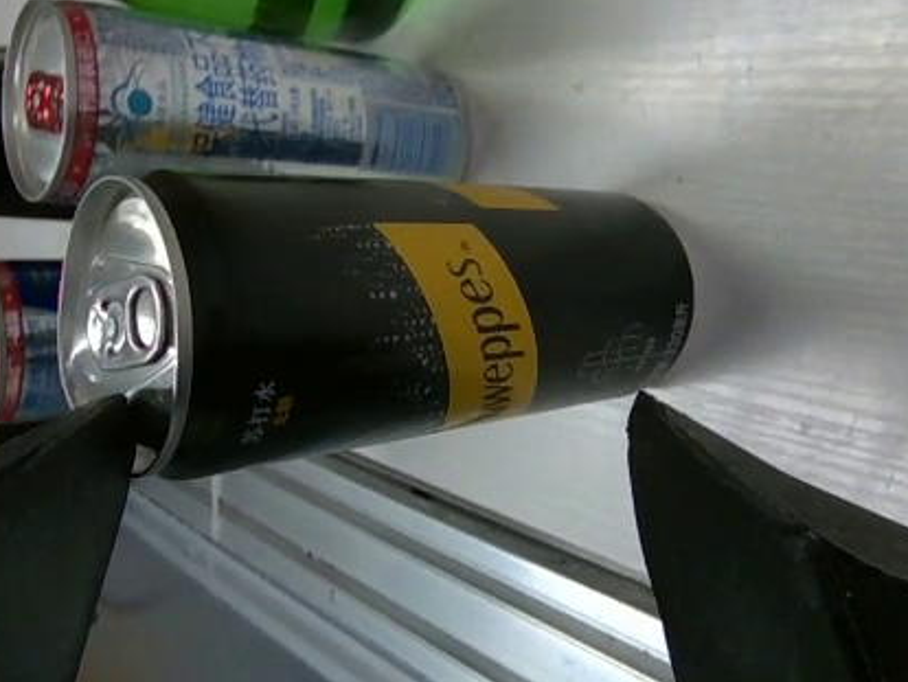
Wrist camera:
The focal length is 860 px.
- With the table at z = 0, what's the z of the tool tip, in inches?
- The tool tip's height over the table is 4.4 in.
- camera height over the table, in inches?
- The lens's height over the table is 8.0 in.
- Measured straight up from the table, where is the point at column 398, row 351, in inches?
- Relative to the table, the height of the point at column 398, row 351 is 4.0 in.
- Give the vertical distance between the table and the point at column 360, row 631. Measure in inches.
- Measured up from the table, the point at column 360, row 631 is at 0.0 in.
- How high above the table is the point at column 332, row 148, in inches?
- The point at column 332, row 148 is 2.2 in above the table.
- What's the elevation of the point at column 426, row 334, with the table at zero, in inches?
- Relative to the table, the height of the point at column 426, row 334 is 3.7 in.
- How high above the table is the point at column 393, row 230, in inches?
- Relative to the table, the height of the point at column 393, row 230 is 3.8 in.
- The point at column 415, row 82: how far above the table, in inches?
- Relative to the table, the height of the point at column 415, row 82 is 0.9 in.
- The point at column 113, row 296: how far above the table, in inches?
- Measured up from the table, the point at column 113, row 296 is at 5.7 in.
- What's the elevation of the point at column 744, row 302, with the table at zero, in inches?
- Relative to the table, the height of the point at column 744, row 302 is 0.0 in.
